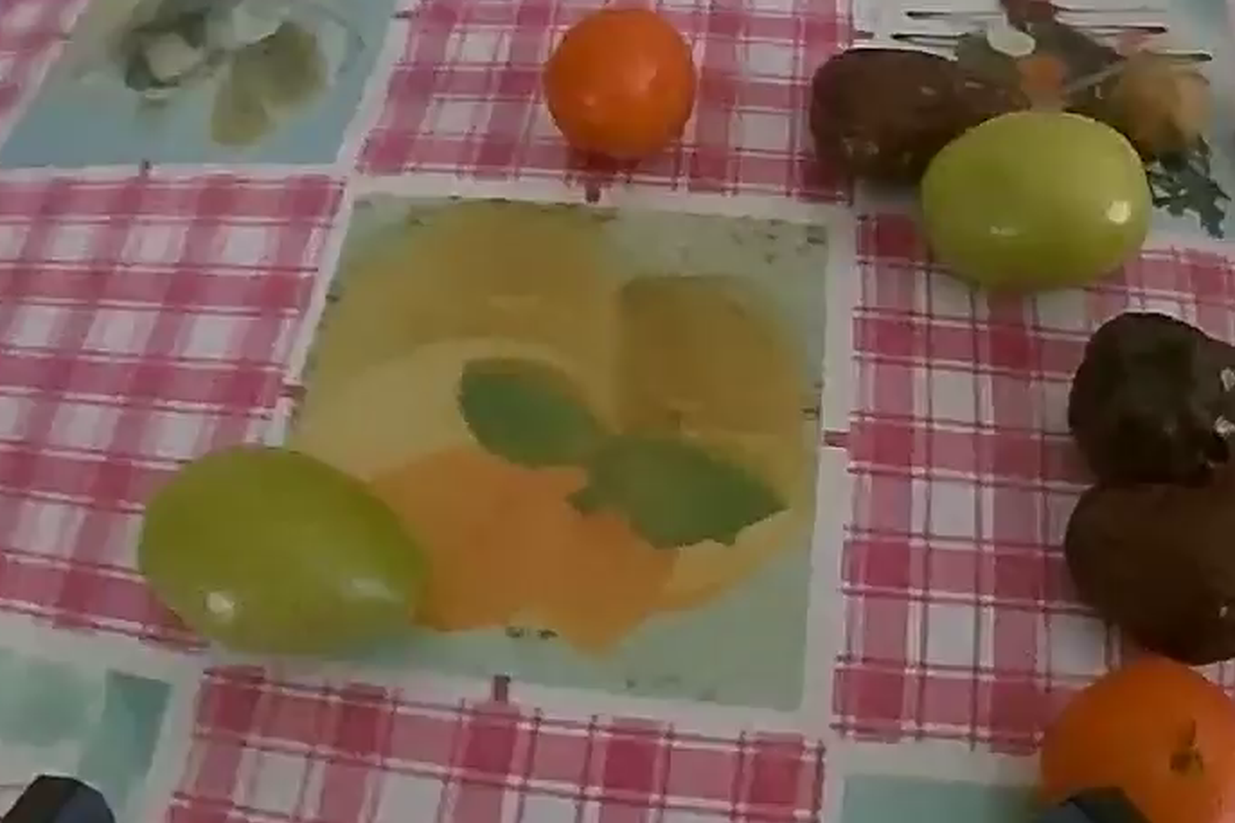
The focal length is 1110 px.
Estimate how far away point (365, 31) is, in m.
0.292
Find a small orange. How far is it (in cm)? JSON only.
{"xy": [622, 78], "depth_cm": 23.7}
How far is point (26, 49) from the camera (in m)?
0.312
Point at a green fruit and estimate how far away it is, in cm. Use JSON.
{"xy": [263, 548], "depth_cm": 18.7}
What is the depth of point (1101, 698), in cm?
16.7
